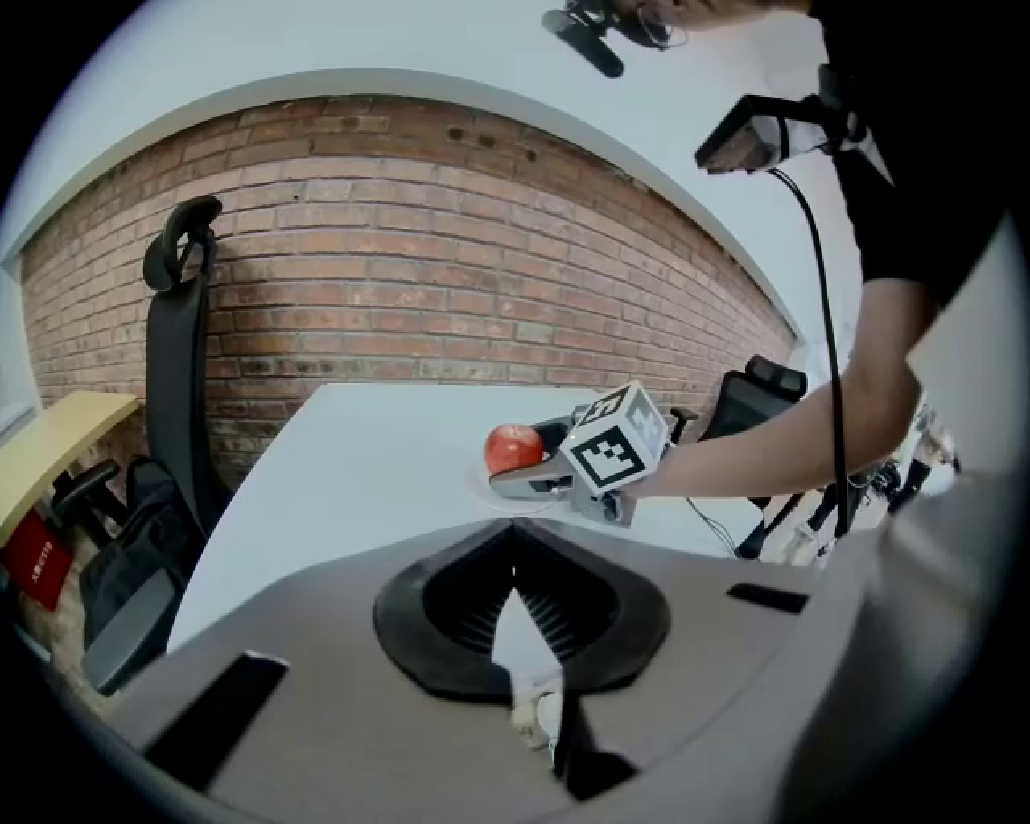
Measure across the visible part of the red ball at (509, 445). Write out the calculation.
Real size: about 7.2 cm
Endpoints: (484, 452), (541, 438)
Apparent size = sqrt((541 - 484)^2 + (452 - 438)^2) = 59 px
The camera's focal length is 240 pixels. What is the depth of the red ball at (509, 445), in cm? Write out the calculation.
Distance = focal length * real size / apparent size = 240 * 7.2 / 59 = 29.3 cm
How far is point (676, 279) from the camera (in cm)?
71.5
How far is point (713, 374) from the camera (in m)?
1.046
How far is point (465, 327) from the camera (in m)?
0.575
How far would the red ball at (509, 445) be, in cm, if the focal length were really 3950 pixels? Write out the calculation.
Distance = focal length * real size / apparent size = 3950 * 7.2 / 59 = 482.0 cm
